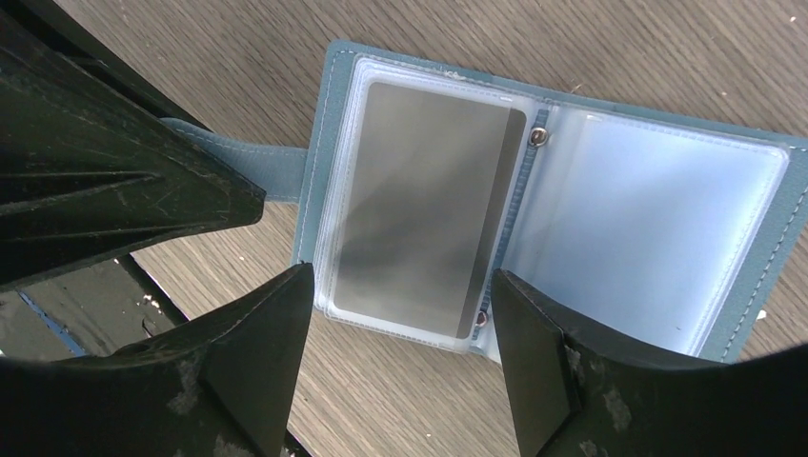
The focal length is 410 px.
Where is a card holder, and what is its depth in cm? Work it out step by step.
Pixel: (478, 173)
Edges: (304, 175), (776, 276)
Span in pixels = sqrt((776 - 304)^2 + (276 - 175)^2) = 483 px
True span ≈ 16.8 cm
Depth = focal length * true span / span in pixels = 410 * 16.8 / 483 = 14.3 cm
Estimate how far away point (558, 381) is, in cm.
8.3
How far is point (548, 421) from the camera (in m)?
0.09
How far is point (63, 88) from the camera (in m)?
0.08
